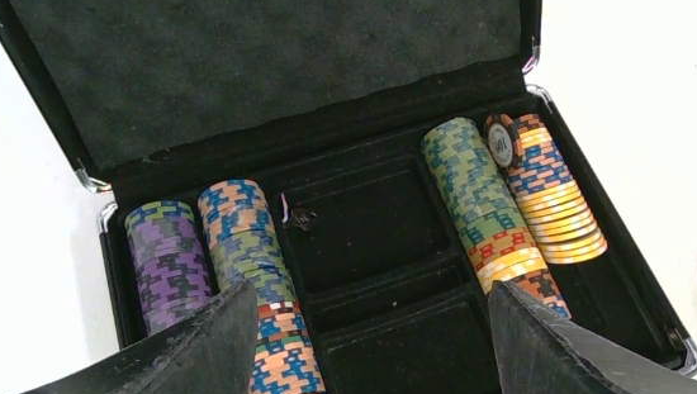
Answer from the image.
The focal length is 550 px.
the spot at <434, 318> range from camera: 33cm.
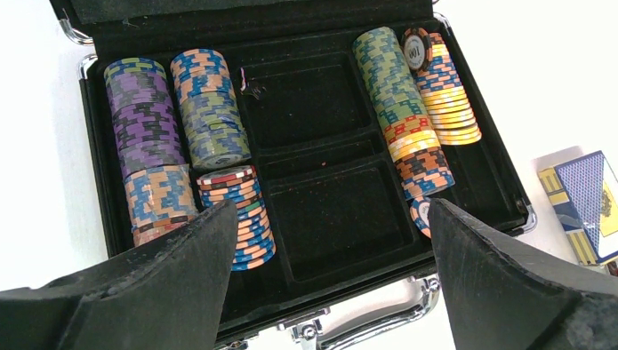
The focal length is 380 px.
the spot at <204, 115> range from camera: 26cm.
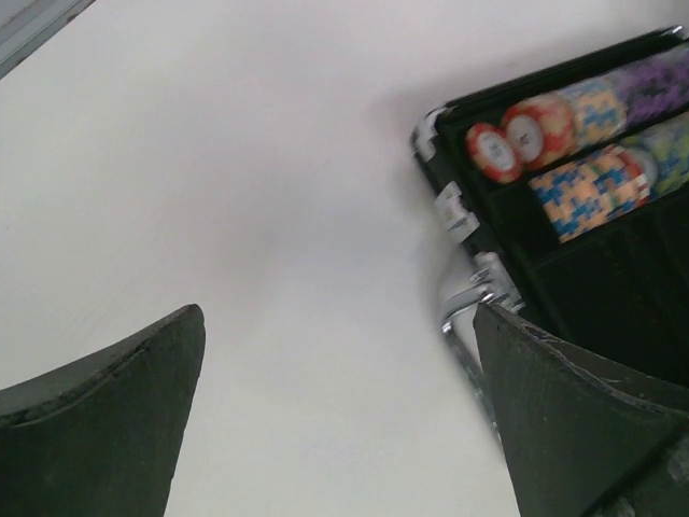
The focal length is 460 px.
the spot at <283, 127> range from camera: 28cm.
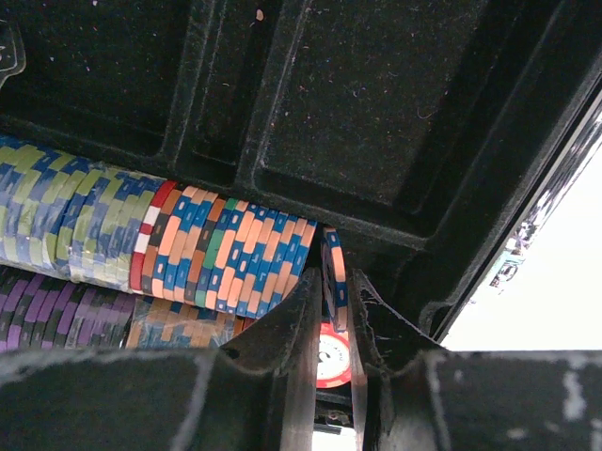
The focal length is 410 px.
the spot at <328, 286> range from camera: 14cm.
